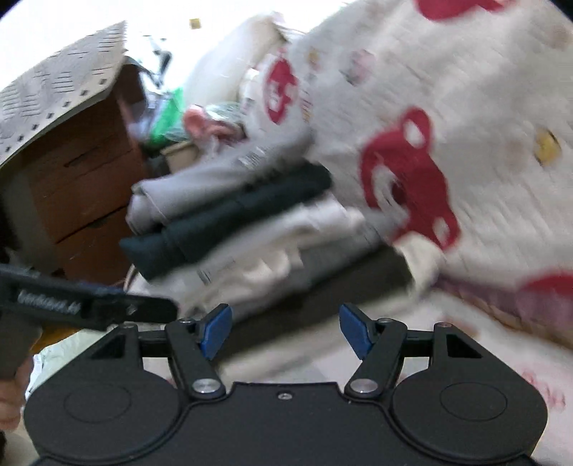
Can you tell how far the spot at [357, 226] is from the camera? About 366 mm
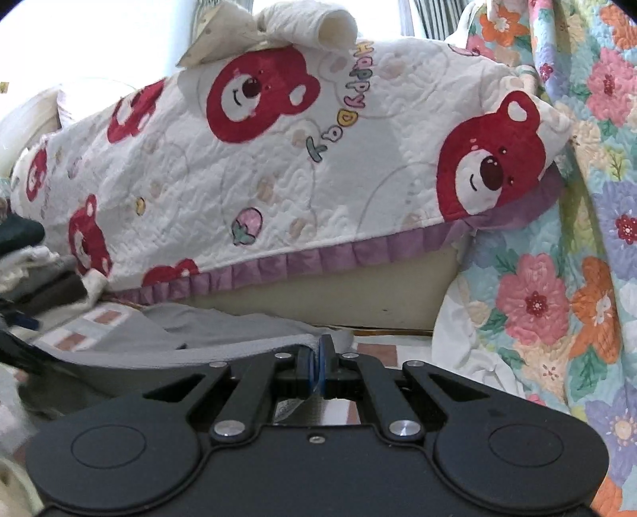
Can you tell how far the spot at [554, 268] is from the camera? About 377 mm
